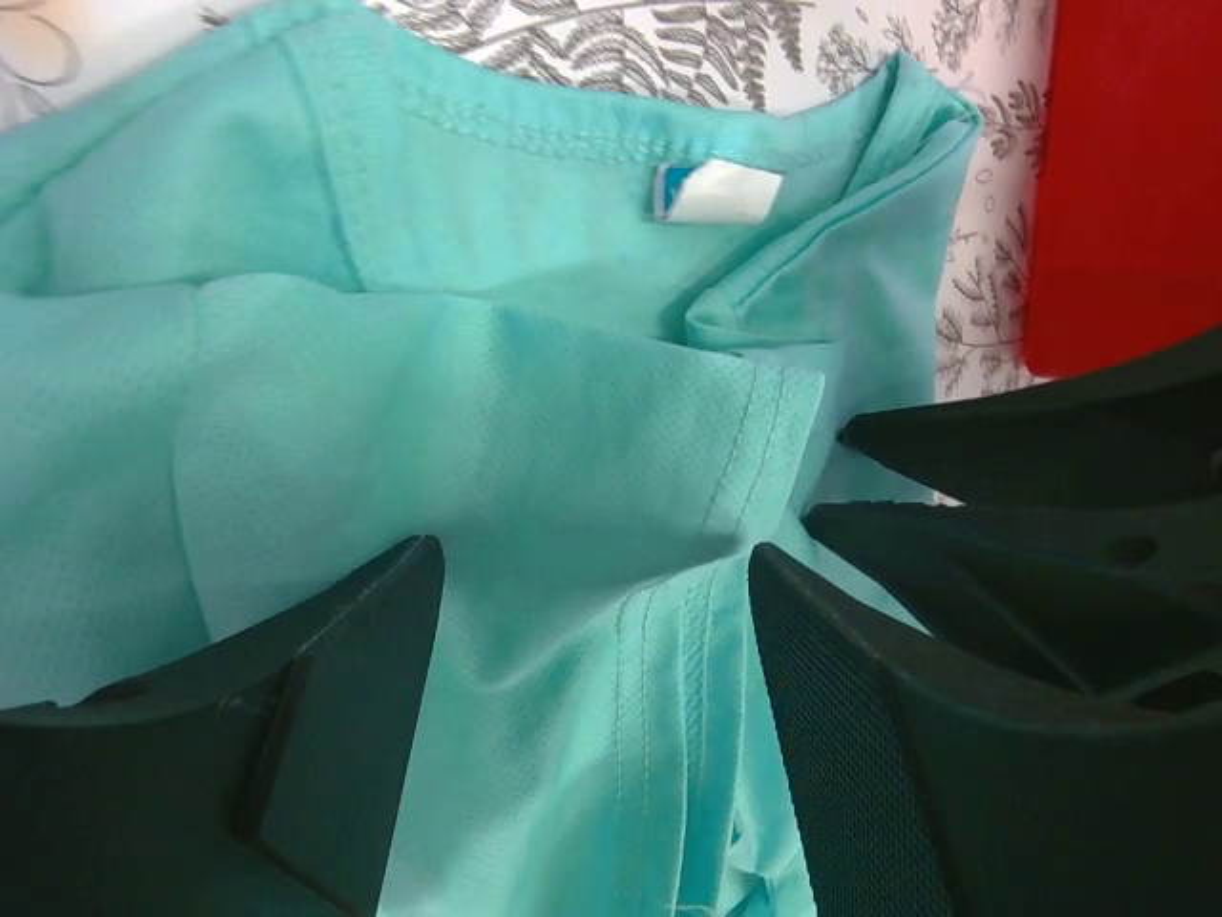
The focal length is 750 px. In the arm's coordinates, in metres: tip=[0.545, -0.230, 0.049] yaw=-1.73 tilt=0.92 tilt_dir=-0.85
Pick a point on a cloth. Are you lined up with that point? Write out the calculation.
Cloth: at (350, 291)
Going straight down, the gripper lands at: (586, 554)
Offset right in the picture ≈ -0.037 m
Offset up in the picture ≈ 0.051 m
Picture right, in the arm's axes = (cos(yaw), sin(yaw)) = (cos(-1.73), sin(-1.73)) = (-0.159, -0.987)
Picture up, in the arm's axes = (-sin(yaw), cos(yaw)) = (0.987, -0.159)
Move = offset right × picture right + offset up × picture up = -0.037 × (-0.159, -0.987) + 0.051 × (0.987, -0.159) = (0.056, 0.028) m
Target = tip + move = (0.545, -0.230) + (0.056, 0.028) = (0.601, -0.202) m
Distance to move = √(0.056² + 0.028²) = 0.063 m
Lined up (within 0.02 m)? 0.063 ≥ 0.02, so no
